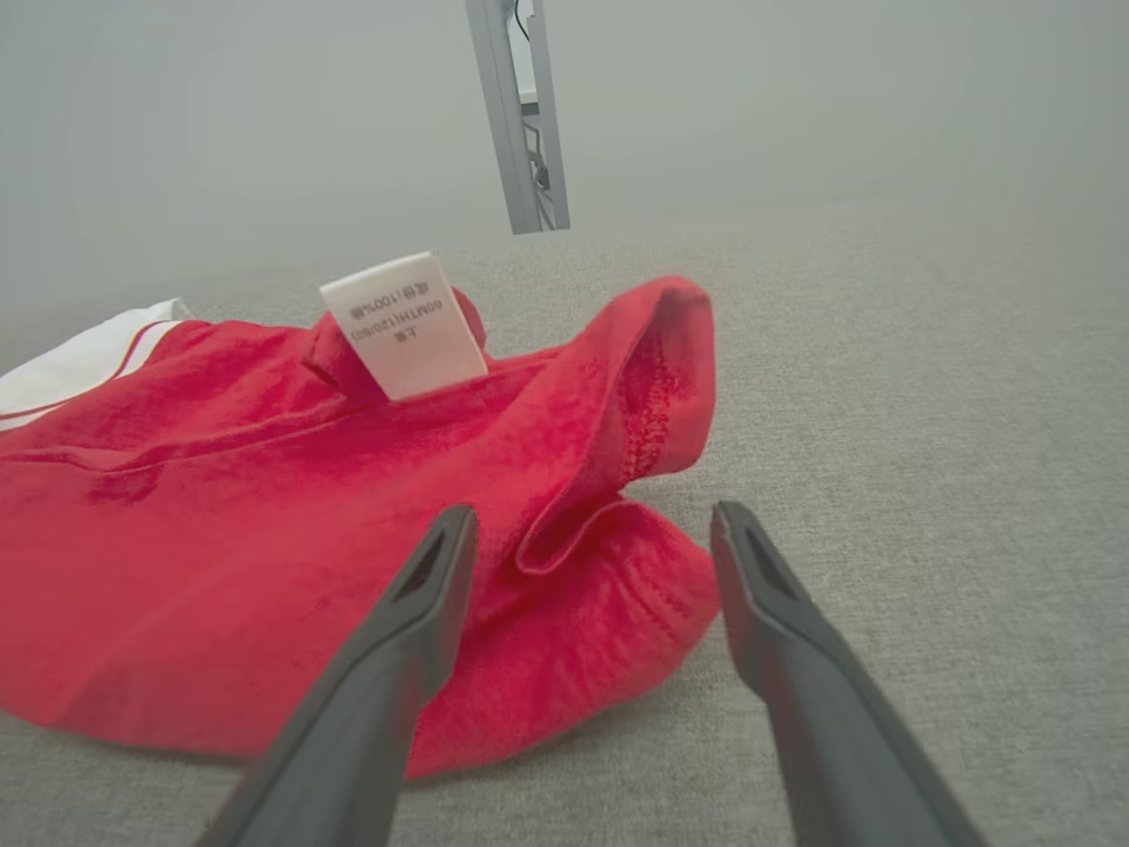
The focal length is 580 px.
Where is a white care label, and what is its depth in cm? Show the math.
Pixel: (402, 325)
Edge pixels: (374, 268), (435, 390)
Apparent size = sqrt((435 - 374)**2 + (390 - 268)**2) = 136 px
Real size ~ 3.0 cm
Depth = focal length * real size / apparent size = 580 * 3.0 / 136 = 12.8 cm
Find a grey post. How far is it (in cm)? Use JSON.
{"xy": [509, 117], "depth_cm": 61.7}
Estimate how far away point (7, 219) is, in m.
0.702
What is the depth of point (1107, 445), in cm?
17.8
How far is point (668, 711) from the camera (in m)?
0.136
